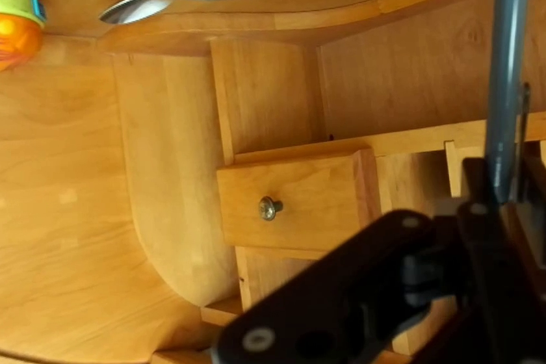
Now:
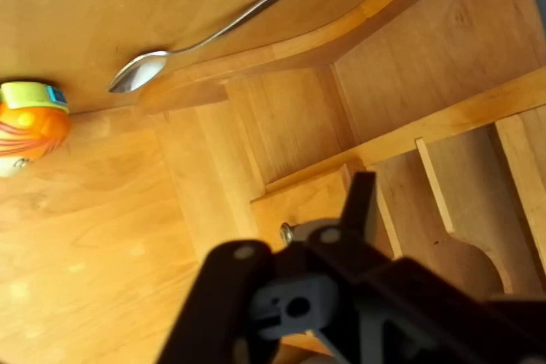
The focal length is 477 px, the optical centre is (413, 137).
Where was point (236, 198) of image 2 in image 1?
[185, 161]
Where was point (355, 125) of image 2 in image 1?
[329, 111]
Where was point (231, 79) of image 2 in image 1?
[221, 38]
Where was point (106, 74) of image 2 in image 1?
[97, 0]
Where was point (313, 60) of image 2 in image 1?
[306, 39]
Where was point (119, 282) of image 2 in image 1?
[41, 229]
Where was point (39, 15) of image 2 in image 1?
out of view
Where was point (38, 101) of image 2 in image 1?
[21, 10]
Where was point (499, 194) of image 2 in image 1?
hidden
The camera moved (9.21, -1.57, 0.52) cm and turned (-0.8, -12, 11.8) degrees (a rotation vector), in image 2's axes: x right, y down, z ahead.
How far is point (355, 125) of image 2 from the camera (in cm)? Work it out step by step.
Same point in image 1: (329, 111)
Lens distortion: small
With the camera's turn undone = (329, 111) rotated by (0.8, 12, -11.8) degrees = (425, 112)
Parallax in x = 425 − 355 = 70 px
Pixels from centre = 425 − 413 = 12 px
Depth = (focal length × move right − pixels from centre × move ahead) ÷ parallax = (477 × 9.21 − 12 × 0.52) ÷ 70 = (4393.17 − 6.24) ÷ 70 = 4386.93 ÷ 70 = 62.7 cm
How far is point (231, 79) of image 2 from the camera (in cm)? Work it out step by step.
Same point in image 1: (221, 38)
Lens distortion: small
With the camera's turn undone = (221, 38) rotated by (0.8, 12, -11.8) degrees = (313, 66)
Parallax in x = 313 − 231 = 82 px
Pixels from centre = 313 − 413 = -100 px
Depth = (focal length × move right − pixels from centre × move ahead) ÷ parallax = (477 × 9.21 − (-100) × 0.52) ÷ 82 = (4393.17 − (-52)) ÷ 82 = 4445.17 ÷ 82 = 54.2 cm
